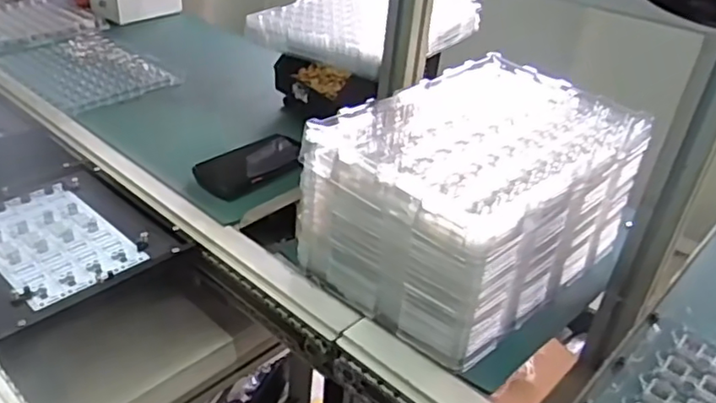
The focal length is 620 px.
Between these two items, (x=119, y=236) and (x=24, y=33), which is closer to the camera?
(x=119, y=236)

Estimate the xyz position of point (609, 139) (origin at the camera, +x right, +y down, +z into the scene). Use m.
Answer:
(0.261, -0.064, 0.670)

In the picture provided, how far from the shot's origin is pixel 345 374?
58.9 centimetres

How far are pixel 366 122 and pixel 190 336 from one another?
1.080ft

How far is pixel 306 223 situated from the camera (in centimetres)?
65.3

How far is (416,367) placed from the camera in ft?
1.830

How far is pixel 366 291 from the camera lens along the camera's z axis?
615 mm

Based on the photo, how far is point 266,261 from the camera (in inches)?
26.66

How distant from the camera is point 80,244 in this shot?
675 mm

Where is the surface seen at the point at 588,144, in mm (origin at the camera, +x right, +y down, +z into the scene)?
(235, -58, 659)

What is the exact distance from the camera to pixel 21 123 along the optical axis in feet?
2.934

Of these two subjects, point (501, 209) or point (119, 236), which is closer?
point (501, 209)

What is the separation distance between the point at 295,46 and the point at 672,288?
555 mm

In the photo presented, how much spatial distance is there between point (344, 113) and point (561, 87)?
27.9cm

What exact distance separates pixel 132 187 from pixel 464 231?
1.493ft

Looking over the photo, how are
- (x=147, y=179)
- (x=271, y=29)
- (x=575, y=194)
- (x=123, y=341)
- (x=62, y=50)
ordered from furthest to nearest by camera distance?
(x=62, y=50)
(x=271, y=29)
(x=147, y=179)
(x=123, y=341)
(x=575, y=194)

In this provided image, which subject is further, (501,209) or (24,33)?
(24,33)

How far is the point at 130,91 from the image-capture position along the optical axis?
1.007m

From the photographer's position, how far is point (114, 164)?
82.0 cm

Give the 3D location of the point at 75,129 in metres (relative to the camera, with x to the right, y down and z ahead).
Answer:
(-0.422, -0.106, 0.898)

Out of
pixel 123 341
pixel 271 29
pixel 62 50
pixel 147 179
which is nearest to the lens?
pixel 123 341

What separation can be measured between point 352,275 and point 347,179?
102 mm

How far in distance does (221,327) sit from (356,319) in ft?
0.733
